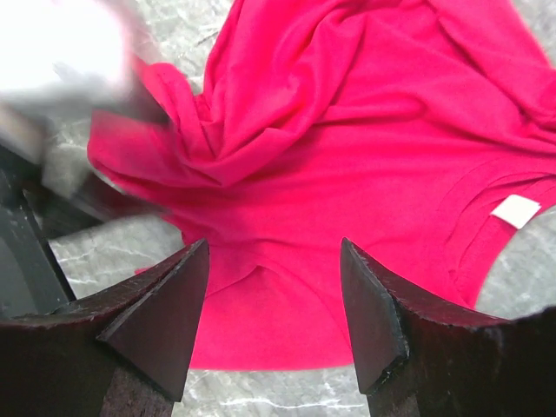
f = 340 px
| range to pixel (x=168, y=314) | 10.0cm |
| pixel (x=347, y=95) camera depth | 33.2cm |
| camera depth of pixel (x=149, y=264) | 33.9cm |
| far object pixel (x=423, y=301) vs pixel (x=115, y=234) | pixel (x=115, y=234) |
